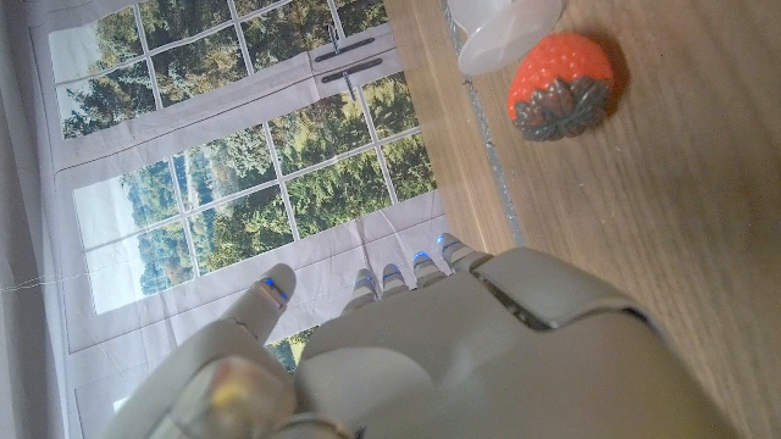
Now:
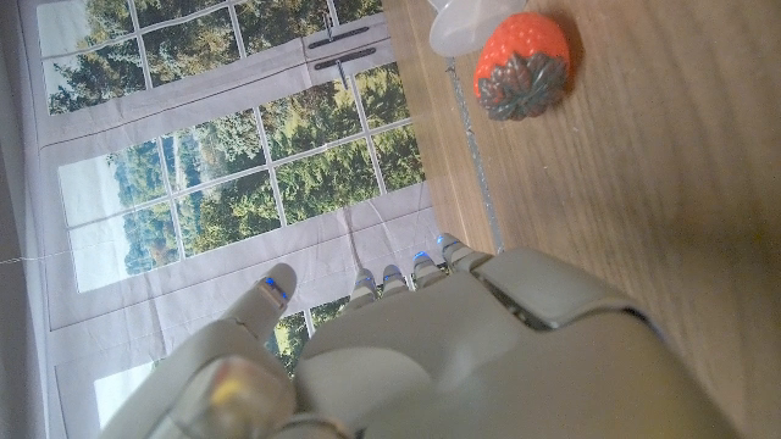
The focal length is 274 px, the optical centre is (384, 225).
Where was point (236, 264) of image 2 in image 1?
[250, 280]
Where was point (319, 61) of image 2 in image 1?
[326, 74]
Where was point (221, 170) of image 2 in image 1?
[232, 186]
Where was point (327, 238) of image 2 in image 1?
[340, 250]
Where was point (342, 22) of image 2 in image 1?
[347, 34]
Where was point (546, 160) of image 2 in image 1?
[581, 177]
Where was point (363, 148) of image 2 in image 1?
[372, 158]
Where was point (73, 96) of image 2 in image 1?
[86, 120]
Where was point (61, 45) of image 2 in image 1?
[73, 71]
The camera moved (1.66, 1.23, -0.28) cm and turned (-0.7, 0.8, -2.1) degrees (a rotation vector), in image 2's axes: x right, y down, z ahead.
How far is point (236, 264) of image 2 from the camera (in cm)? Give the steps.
Same point in image 1: (250, 280)
Lens distortion: small
Without the rotation = (250, 280) rotated by (0.7, -0.8, 2.1) degrees = (244, 272)
Shift in x = 244 − 236 = 8 px, too small to triangulate
Estimated depth ≈ 50.9 cm
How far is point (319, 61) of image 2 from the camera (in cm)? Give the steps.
Same point in image 1: (326, 74)
Lens distortion: small, but non-square pixels can throw off triangulation
Estimated depth ≈ 54.5 cm
